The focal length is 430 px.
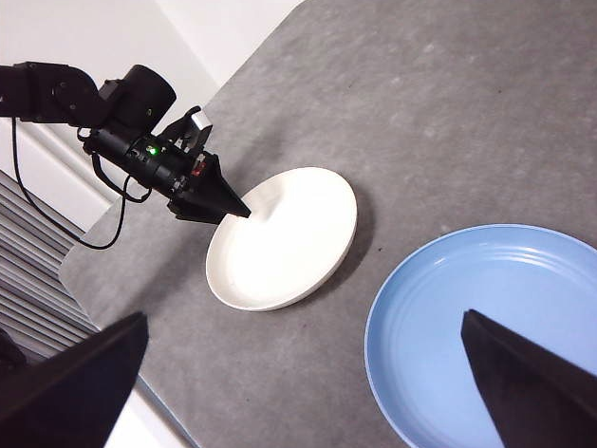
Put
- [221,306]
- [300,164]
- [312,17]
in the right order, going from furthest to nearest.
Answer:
1. [312,17]
2. [300,164]
3. [221,306]

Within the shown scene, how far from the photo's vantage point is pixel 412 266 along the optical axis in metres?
0.382

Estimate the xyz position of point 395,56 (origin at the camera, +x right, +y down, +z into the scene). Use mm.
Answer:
(142, -246, 627)

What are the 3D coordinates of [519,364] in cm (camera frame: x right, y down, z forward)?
(4.8, 3.1, 9.3)

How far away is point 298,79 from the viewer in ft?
2.394

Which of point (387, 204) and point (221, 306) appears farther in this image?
point (221, 306)

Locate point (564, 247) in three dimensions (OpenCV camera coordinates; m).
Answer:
(0.207, 0.018, 0.332)

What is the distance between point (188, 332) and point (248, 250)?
0.119 meters

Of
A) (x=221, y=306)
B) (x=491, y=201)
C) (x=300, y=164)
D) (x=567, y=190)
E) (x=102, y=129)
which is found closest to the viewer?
(x=567, y=190)

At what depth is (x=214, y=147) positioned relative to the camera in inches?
28.90

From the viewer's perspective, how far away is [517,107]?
1.500 ft

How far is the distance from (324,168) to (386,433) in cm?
33.0

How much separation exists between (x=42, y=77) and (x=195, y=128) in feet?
0.486

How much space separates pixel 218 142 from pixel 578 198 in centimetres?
54.2

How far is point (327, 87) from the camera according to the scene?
2.201ft

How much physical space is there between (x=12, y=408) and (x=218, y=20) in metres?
1.262

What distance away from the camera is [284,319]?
448 mm

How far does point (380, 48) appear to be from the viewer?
660 mm

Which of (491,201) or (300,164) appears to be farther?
(300,164)

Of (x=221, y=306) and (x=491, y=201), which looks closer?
(x=491, y=201)

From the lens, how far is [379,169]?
508mm

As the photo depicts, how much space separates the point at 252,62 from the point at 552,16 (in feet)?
1.749

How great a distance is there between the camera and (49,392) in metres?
0.083
